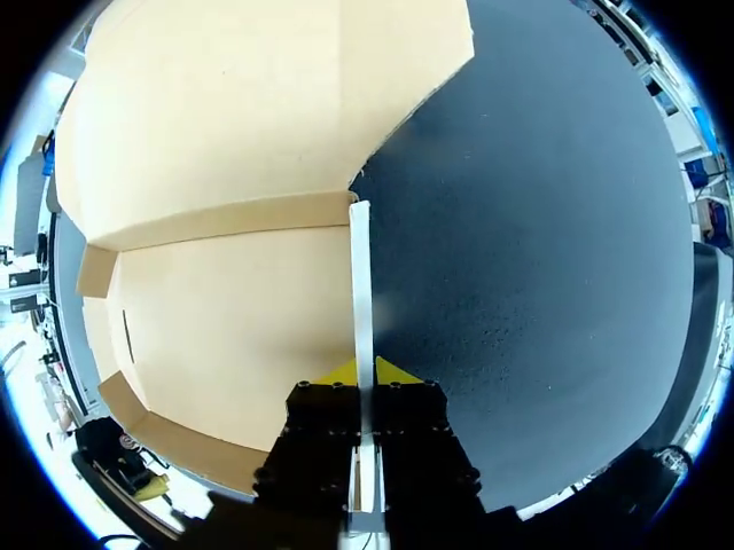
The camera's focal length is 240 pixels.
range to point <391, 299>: 4.4 in
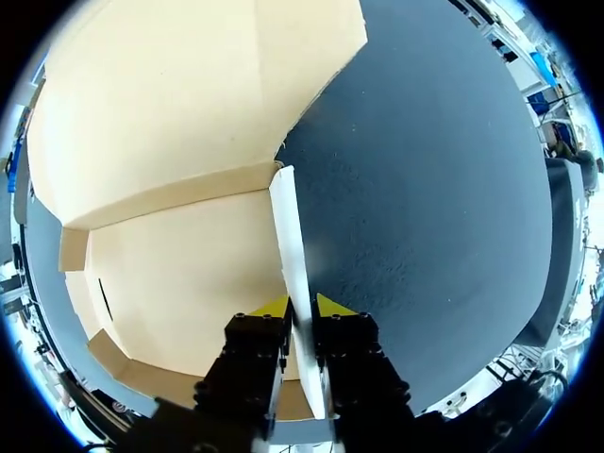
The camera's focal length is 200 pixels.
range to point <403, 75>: 4.2 in
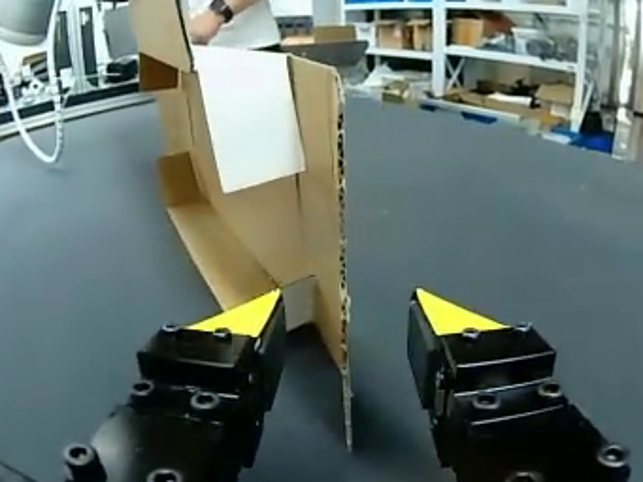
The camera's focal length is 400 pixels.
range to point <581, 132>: 81.2 in
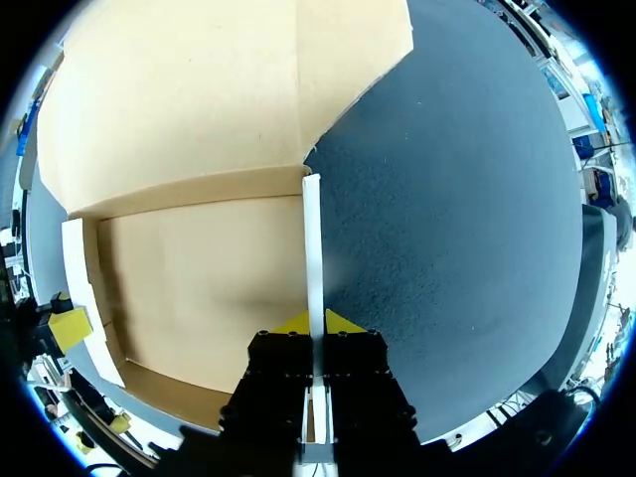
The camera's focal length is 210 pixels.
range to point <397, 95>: 4.1 in
